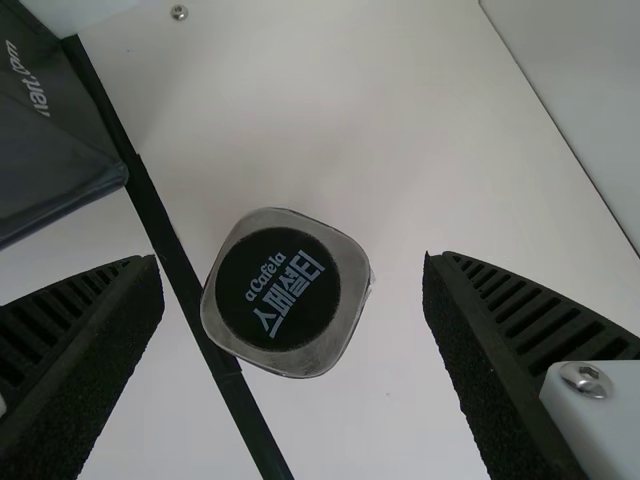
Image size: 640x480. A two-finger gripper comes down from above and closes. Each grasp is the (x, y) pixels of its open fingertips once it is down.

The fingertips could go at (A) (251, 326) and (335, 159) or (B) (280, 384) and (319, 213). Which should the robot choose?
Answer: B

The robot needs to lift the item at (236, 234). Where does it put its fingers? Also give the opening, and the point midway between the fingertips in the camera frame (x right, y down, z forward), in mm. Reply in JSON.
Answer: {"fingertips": [[201, 258], [378, 325]], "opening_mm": 83, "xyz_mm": [-14, 23, 173]}

